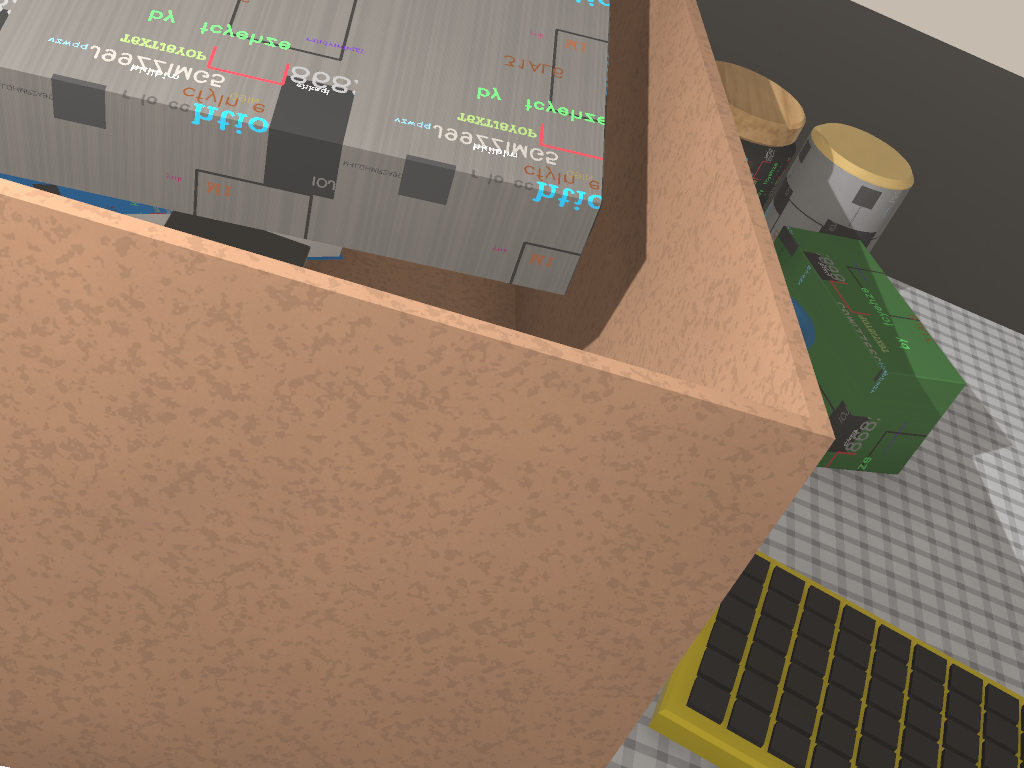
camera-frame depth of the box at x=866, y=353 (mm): 682
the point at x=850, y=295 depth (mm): 724
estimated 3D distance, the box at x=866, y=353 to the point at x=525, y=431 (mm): 410
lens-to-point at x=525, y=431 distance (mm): 321
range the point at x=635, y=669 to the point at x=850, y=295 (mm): 404
